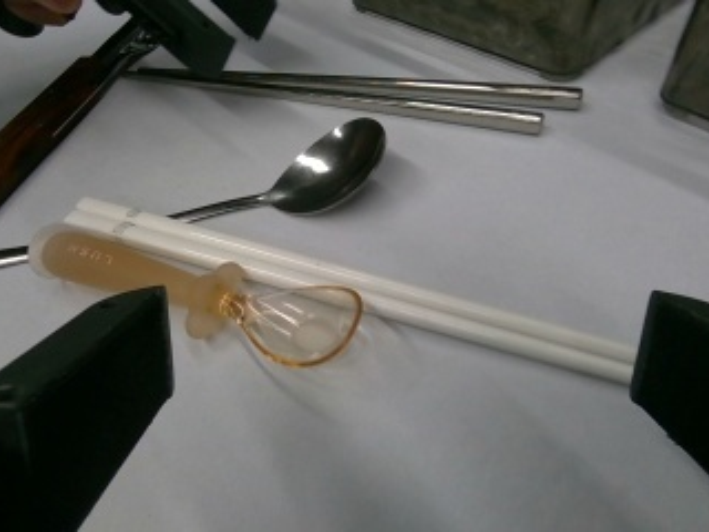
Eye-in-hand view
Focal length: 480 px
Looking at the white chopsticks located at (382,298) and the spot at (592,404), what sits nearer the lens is the spot at (592,404).
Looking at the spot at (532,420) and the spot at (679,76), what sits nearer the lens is the spot at (532,420).
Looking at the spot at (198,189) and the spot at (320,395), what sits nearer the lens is the spot at (320,395).
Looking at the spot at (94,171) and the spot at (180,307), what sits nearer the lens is the spot at (180,307).
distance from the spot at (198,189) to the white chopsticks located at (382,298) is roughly 10.2 centimetres
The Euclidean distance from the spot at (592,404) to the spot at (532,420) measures 1.5 centimetres.
